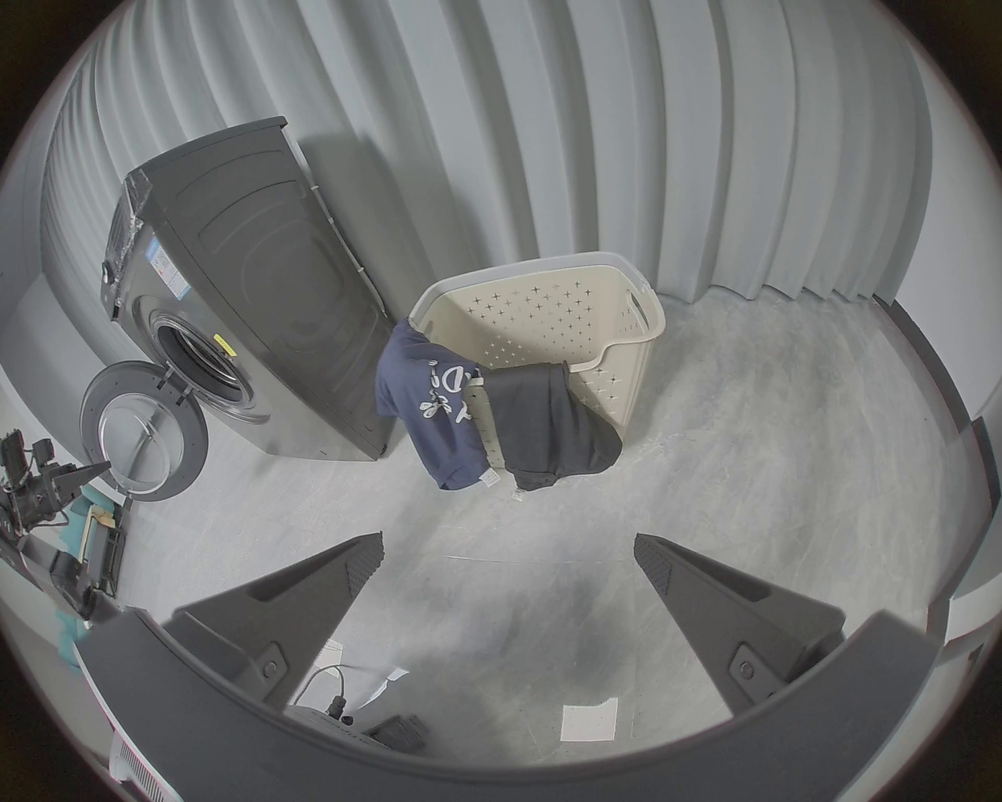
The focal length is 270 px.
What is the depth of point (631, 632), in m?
0.358
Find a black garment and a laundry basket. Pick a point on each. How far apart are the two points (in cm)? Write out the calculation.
Black garment: at (551, 438), depth ≈ 39.0 cm
Laundry basket: at (589, 313), depth ≈ 53.5 cm
Offset in the image plane ≈ 26.1 cm
Depth offset = 53.5 − 39.0 = 14.5 cm
Total distance = √(offset in the image plane² + depth offset²) = √(26.1² + 14.5²) = 29.9 cm
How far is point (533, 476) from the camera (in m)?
0.467
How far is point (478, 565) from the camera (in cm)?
50.1
